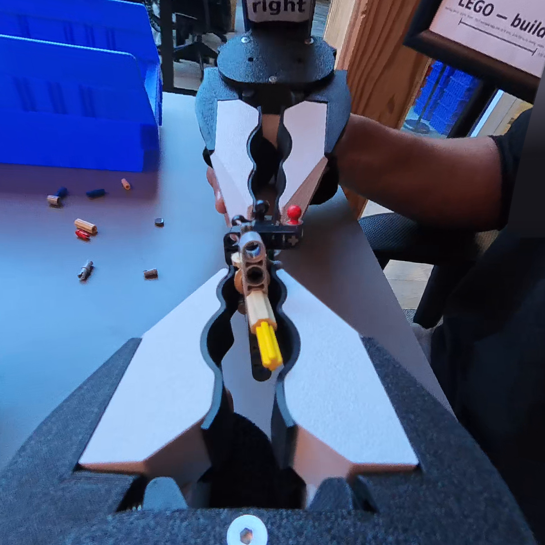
Q1. Compute the depth of pixel [314, 67] in camera coordinates.
A1. 0.216 meters.

Q2. Please tell me the depth of pixel [218, 259] as seen from the camera.
A2. 0.271 meters.

Q3. Tell me how far it is between pixel [402, 151] and pixel [123, 324].
A3. 0.295 meters.

Q4. Where along the depth axis is pixel [123, 324], counting from the camera?
A4. 0.206 meters.

Q5. In this picture, how far from the camera is pixel [193, 166]?
A5. 0.376 meters.

